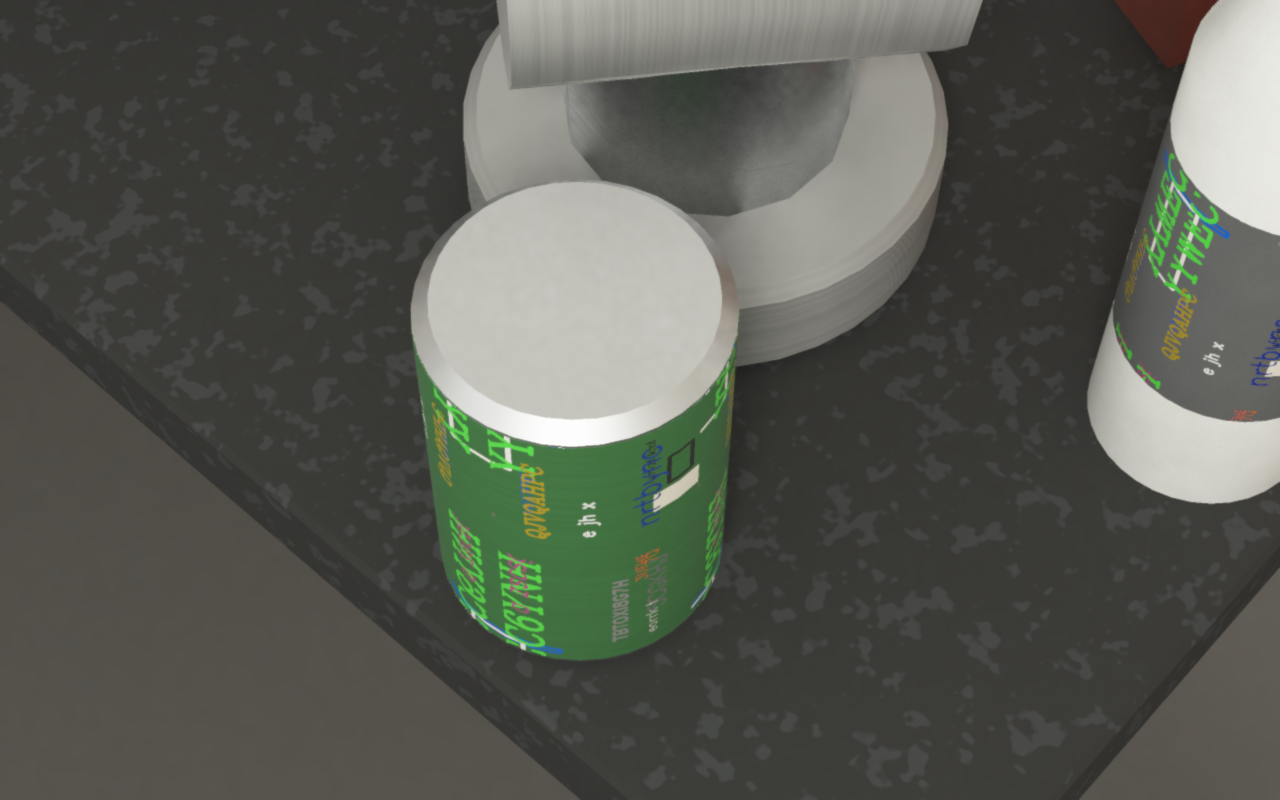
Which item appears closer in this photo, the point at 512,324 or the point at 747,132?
the point at 512,324

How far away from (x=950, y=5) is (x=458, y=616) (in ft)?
0.650

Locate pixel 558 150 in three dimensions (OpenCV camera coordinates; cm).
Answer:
(-2.3, -6.9, 63.2)

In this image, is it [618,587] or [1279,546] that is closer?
[618,587]

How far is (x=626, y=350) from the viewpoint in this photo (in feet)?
1.654

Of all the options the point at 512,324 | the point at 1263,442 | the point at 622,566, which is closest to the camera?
the point at 512,324

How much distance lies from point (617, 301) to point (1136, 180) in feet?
0.738

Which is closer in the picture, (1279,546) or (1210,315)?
(1210,315)

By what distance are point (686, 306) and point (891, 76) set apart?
166 millimetres

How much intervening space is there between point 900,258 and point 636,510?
14.6 cm

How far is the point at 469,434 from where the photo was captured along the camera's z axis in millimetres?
506

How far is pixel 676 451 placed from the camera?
51.1cm

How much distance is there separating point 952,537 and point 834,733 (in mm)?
66

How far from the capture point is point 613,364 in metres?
0.502

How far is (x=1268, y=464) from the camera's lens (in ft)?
1.969

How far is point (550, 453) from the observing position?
19.61 inches

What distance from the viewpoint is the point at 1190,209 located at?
1.740 feet

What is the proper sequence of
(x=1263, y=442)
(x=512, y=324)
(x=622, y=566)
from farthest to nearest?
1. (x=1263, y=442)
2. (x=622, y=566)
3. (x=512, y=324)

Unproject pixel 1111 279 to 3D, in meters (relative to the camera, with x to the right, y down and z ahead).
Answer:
(0.134, -0.034, 0.653)

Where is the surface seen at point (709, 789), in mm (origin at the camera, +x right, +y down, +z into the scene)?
(17, 96, 565)

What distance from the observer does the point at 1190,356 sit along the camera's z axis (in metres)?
0.564

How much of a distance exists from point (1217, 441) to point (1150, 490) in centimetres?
3.2

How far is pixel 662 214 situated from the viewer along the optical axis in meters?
0.525
